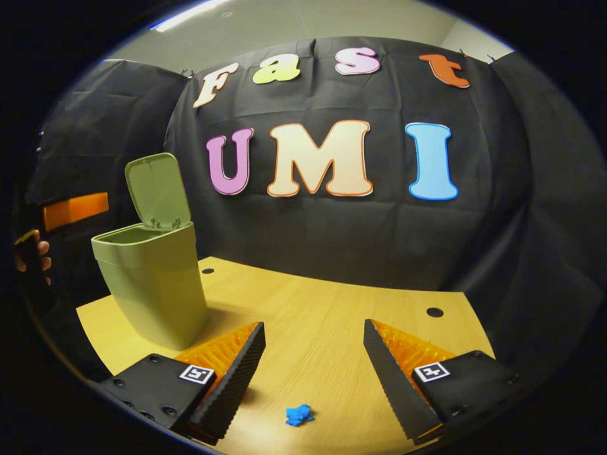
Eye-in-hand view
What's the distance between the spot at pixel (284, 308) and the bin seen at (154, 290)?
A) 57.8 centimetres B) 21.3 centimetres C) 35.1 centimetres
C
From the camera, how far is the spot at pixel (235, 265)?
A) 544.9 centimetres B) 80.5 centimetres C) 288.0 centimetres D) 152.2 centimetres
B
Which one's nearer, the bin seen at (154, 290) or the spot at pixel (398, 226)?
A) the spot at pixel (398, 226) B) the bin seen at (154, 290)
B
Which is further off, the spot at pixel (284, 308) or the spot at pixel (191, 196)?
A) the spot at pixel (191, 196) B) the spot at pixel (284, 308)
A
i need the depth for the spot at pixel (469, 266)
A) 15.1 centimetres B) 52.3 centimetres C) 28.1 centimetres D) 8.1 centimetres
B
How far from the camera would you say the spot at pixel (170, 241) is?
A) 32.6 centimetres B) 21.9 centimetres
A
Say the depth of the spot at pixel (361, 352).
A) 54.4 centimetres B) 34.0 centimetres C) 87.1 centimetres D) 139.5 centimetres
B
